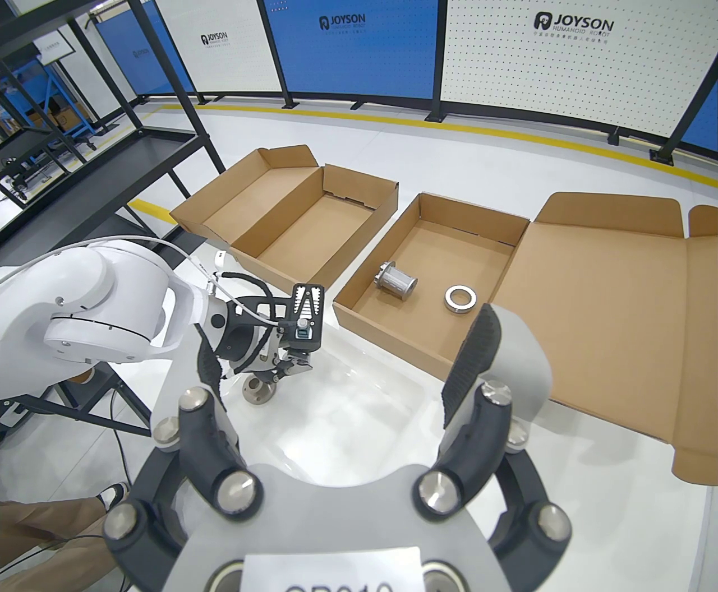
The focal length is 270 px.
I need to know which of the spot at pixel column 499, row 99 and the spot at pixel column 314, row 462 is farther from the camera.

My answer is the spot at pixel column 499, row 99.

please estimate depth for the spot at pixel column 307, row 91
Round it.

Around 1.9 metres.

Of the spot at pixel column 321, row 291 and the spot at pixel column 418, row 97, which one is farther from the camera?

My answer is the spot at pixel column 418, row 97.

